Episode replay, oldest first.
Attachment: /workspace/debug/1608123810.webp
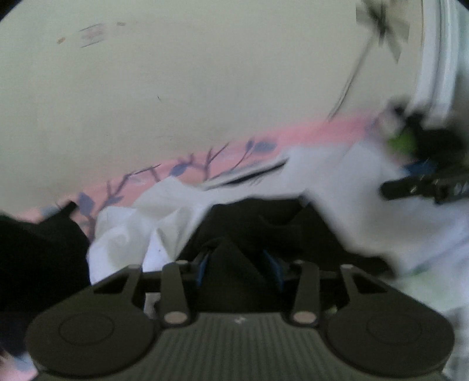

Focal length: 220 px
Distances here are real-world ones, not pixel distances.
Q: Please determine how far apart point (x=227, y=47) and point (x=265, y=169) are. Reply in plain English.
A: Point (x=227, y=47) and point (x=265, y=169) sit about 0.179 meters from each other.
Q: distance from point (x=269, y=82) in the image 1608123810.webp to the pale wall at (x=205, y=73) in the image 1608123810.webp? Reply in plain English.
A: The pale wall at (x=205, y=73) in the image 1608123810.webp lies at a distance from point (x=269, y=82) in the image 1608123810.webp of about 0.099 meters.
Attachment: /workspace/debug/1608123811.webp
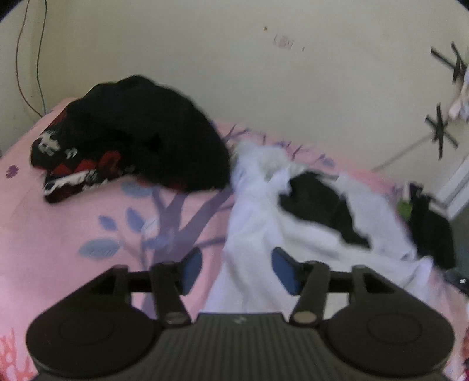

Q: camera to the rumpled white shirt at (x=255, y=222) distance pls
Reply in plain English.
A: The distance between the lens and the rumpled white shirt at (x=255, y=222) is 0.225 meters.
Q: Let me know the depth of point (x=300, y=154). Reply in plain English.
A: Relative to the camera, point (x=300, y=154) sits at a depth of 0.469 meters.
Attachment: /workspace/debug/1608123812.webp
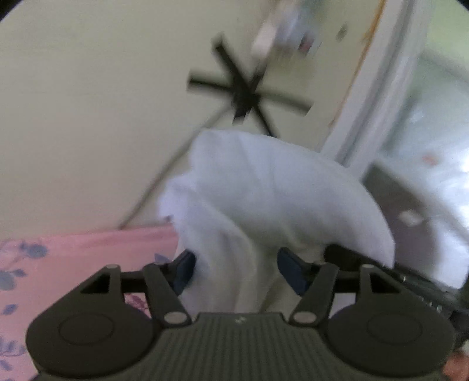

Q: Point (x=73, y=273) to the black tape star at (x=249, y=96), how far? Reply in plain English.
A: Taking depth into account, point (x=73, y=273) and the black tape star at (x=249, y=96) are 0.354 meters apart.
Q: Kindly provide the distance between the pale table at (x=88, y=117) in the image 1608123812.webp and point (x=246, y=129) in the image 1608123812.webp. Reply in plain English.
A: In the real scene, the pale table at (x=88, y=117) in the image 1608123812.webp and point (x=246, y=129) in the image 1608123812.webp are separated by 0.238 meters, point to point.
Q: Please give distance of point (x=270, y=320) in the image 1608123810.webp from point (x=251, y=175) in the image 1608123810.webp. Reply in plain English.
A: The direct distance between point (x=270, y=320) in the image 1608123810.webp and point (x=251, y=175) in the image 1608123810.webp works out to 0.239 meters.
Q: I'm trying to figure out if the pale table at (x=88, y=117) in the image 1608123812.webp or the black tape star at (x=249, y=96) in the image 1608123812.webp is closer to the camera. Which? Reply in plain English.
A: In the depth comparison of the pale table at (x=88, y=117) in the image 1608123812.webp and the black tape star at (x=249, y=96) in the image 1608123812.webp, the closer one is the pale table.
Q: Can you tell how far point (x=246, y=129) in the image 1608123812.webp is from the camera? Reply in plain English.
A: Point (x=246, y=129) in the image 1608123812.webp is at a depth of 0.341 meters.
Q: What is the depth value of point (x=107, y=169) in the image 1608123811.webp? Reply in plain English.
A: Point (x=107, y=169) in the image 1608123811.webp appears at a camera distance of 0.219 meters.
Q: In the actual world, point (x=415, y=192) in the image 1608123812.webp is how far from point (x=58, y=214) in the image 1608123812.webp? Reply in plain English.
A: The vector from point (x=415, y=192) in the image 1608123812.webp to point (x=58, y=214) in the image 1608123812.webp has a length of 0.605 meters.
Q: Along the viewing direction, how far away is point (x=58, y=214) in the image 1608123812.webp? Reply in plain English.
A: Point (x=58, y=214) in the image 1608123812.webp lies at roughly 0.234 meters from the camera.
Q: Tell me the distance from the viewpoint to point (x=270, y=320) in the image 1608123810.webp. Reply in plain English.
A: Looking through the camera, point (x=270, y=320) in the image 1608123810.webp is about 0.060 meters away.
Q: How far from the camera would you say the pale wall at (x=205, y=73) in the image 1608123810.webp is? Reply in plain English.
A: The distance from the camera to the pale wall at (x=205, y=73) in the image 1608123810.webp is 0.251 meters.
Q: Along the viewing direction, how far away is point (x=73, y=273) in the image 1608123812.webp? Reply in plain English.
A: The z-distance from the camera to point (x=73, y=273) in the image 1608123812.webp is 0.214 meters.
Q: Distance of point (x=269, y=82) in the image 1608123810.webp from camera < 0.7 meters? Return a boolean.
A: True
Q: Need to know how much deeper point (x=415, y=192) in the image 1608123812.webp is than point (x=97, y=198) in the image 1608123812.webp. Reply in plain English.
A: The difference in camera distance, point (x=415, y=192) in the image 1608123812.webp minus point (x=97, y=198) in the image 1608123812.webp, is 0.054 meters.
